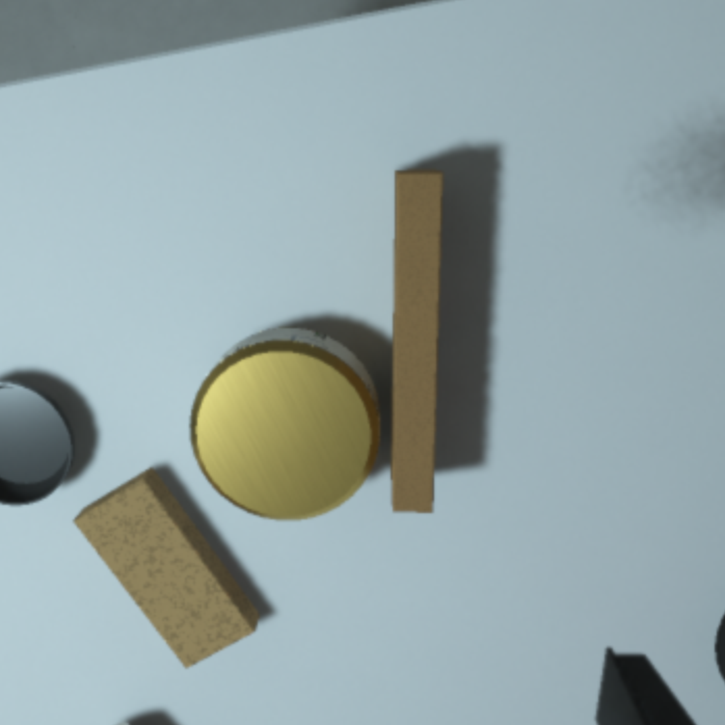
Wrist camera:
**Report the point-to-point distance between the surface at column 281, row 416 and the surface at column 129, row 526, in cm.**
10.1

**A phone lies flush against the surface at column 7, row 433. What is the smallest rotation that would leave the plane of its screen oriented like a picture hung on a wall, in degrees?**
90

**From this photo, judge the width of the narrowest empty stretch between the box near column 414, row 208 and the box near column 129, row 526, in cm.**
9.8

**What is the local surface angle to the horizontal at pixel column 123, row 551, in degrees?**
0

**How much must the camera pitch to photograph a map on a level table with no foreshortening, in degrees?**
14

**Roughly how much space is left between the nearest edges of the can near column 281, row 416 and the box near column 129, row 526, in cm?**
3.2

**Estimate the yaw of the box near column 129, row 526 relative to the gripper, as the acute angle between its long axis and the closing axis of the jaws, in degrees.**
58

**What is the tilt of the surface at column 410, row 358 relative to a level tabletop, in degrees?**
0

